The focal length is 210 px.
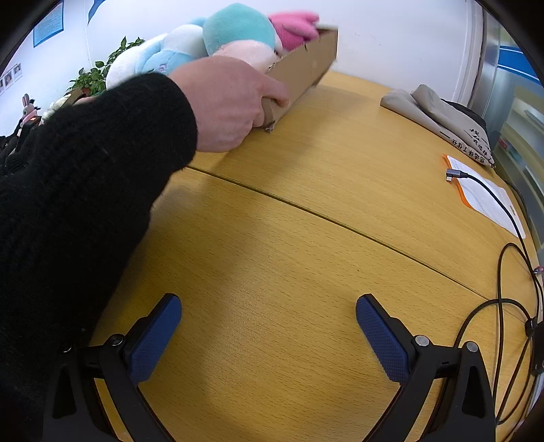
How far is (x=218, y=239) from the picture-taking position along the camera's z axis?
13.8cm

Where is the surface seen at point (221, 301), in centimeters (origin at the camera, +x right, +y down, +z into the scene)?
(-2.7, 3.9, 11.2)

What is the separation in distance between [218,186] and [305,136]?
0.124 meters

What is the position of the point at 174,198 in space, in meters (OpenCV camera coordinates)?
(-0.080, -0.030, 0.163)

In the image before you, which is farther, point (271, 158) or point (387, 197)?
point (271, 158)

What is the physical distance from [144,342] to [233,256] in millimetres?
78

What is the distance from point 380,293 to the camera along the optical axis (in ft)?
0.366

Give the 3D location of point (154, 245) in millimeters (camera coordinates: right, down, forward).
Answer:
(-83, 9, 135)

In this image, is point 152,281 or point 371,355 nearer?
point 371,355

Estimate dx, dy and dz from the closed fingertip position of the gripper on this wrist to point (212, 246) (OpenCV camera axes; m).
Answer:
(-0.038, -0.028, 0.005)

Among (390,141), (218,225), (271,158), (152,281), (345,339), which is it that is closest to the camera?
(345,339)

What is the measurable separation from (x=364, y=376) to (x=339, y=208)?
118mm

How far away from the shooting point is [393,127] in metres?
0.263

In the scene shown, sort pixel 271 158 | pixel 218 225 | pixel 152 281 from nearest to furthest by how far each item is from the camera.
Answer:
pixel 152 281, pixel 218 225, pixel 271 158

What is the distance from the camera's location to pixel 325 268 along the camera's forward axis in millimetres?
124

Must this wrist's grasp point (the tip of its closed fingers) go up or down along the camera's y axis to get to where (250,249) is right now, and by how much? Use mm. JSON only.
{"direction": "up", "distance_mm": 26}

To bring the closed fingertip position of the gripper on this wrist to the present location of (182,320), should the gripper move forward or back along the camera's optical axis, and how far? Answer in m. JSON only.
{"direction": "back", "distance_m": 0.025}

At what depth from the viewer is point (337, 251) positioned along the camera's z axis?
0.131 meters

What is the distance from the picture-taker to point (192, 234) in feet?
0.460

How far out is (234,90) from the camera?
0.121m

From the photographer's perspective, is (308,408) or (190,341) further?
(190,341)

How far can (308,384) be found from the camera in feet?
0.276

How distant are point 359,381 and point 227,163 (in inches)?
7.90

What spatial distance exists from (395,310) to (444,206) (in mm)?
138

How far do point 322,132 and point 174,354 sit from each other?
26.3 cm

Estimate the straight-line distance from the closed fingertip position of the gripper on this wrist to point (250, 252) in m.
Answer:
0.028

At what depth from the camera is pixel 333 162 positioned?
0.189 meters
